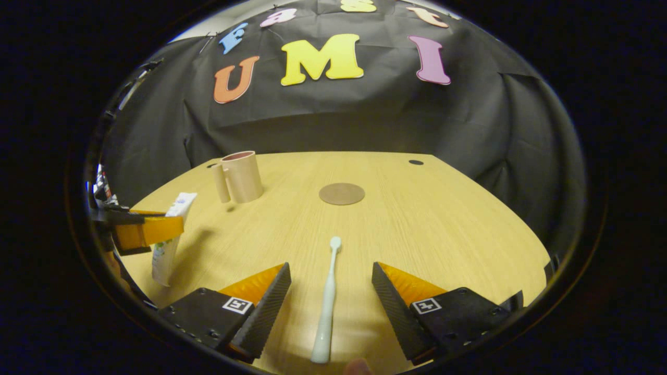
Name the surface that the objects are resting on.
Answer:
A light wooden table
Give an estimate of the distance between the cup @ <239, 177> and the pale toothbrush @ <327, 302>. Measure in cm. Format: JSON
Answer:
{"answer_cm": 26.2}
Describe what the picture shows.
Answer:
A fisheye view shows gripper fingers around a pale toothbrush on a table, with a mug, a round coaster and a white tube nearby, and colorful letters on a black cloth behind.
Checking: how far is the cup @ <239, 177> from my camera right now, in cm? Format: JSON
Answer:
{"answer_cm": 26.5}
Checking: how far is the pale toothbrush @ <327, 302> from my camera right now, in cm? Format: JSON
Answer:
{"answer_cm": 12.0}
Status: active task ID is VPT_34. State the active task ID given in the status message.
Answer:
The active task ID is VPT_34.
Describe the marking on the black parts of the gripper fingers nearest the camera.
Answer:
Each has a square black-and-white marker on it.
